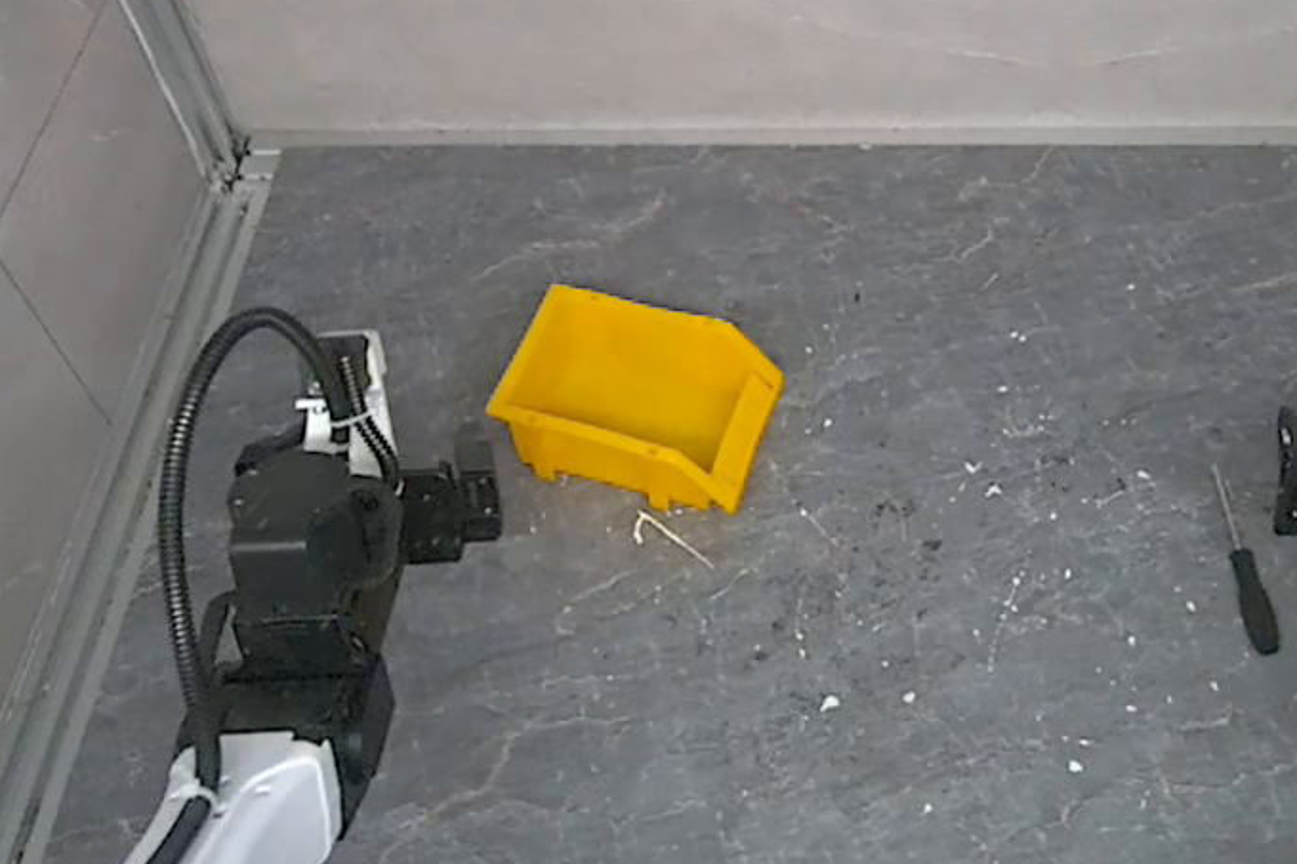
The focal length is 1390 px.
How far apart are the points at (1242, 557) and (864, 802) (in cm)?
31.3
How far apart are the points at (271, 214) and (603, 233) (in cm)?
28.8
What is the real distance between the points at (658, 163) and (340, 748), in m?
0.68
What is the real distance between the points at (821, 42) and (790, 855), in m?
0.65
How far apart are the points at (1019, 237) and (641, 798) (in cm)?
54.4
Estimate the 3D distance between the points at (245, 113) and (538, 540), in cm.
52.6
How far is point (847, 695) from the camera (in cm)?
91.0
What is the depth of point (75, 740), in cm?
90.3
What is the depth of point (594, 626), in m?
0.95
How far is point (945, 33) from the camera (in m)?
1.19
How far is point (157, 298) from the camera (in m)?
1.20
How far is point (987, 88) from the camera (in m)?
1.23
